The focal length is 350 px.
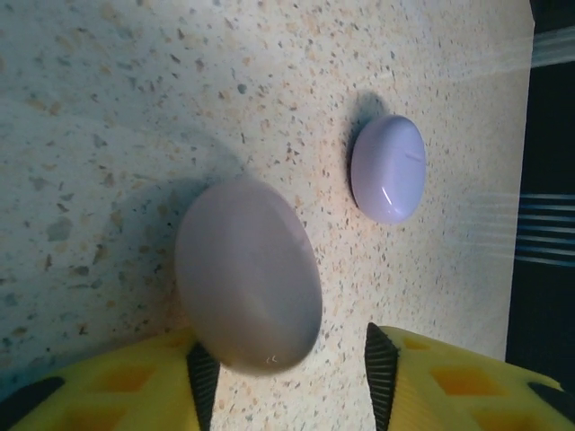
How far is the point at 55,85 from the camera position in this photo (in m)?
0.07

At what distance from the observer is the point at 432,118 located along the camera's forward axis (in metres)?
0.23

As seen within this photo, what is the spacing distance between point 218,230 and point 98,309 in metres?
0.03

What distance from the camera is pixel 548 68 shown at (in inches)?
23.72

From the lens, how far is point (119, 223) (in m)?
0.08

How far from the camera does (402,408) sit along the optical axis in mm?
75

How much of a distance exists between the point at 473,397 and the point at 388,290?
0.13 metres

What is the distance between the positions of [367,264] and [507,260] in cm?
43.2

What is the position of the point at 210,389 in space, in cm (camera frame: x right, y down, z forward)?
(-1.9, 4.4, 8.7)

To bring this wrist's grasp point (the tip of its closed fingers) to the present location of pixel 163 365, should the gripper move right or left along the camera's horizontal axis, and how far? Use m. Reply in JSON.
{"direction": "left", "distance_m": 0.027}

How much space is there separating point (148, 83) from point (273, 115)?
4.4 centimetres

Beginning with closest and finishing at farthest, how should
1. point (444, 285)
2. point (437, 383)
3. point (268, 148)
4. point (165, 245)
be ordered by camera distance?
point (437, 383), point (165, 245), point (268, 148), point (444, 285)

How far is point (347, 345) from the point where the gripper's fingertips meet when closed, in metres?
0.08

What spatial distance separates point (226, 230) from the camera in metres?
0.07

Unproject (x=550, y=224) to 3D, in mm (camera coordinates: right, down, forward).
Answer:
(445, 15, 586)

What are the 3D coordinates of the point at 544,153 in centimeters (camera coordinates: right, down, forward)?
(44.5, -10.7, 59.8)

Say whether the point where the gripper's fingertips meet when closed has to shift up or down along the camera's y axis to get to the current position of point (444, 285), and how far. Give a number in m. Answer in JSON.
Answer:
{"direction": "down", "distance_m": 0.021}

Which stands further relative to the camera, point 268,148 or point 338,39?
point 338,39

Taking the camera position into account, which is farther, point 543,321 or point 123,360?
point 543,321

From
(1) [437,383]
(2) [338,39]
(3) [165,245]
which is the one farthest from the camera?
(2) [338,39]

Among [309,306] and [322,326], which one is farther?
[322,326]

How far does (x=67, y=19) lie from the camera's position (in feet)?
0.23

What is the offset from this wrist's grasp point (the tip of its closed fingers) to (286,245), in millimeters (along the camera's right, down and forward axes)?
(-2, -27, -11)

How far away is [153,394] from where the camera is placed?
64 mm

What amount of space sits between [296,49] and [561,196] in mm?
646

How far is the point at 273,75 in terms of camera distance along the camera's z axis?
0.12 metres

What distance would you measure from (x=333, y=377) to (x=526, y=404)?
4.18 inches
